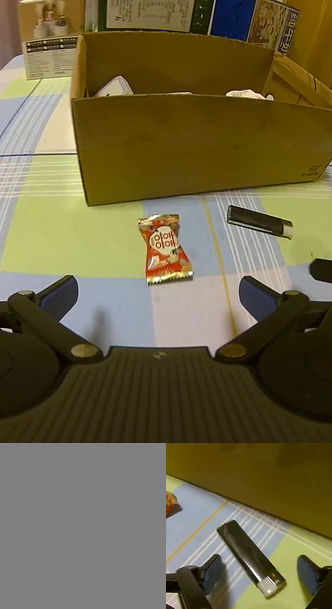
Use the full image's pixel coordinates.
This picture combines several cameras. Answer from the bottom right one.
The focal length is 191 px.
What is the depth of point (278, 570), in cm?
16.8
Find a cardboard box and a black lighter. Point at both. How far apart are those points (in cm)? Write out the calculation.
Cardboard box: pixel (298, 458), depth ~ 13.3 cm
Black lighter: pixel (250, 558), depth ~ 16.5 cm
Offset across the image ~ 8.7 cm
Depth offset = 16.5 - 13.3 = 3.2 cm
Total distance = sqrt(offset across the image**2 + depth offset**2) = sqrt(8.7**2 + 3.2**2) = 9.3 cm
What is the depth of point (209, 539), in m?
0.185
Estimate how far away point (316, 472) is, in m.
0.135
